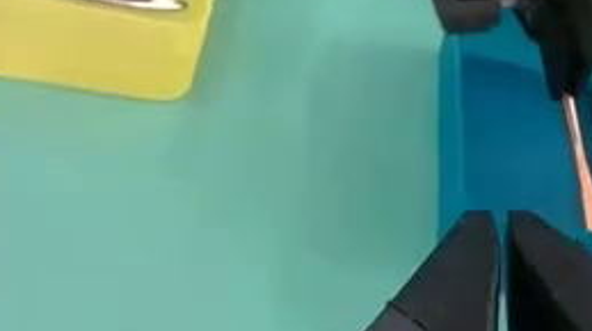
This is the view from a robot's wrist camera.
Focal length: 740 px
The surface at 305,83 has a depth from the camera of 53.2 cm.
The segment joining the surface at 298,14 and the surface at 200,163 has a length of 18.3 cm.
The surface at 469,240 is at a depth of 9.2 cm.
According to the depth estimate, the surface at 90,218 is 42.3 cm from the camera.
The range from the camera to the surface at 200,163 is 46.4 cm.
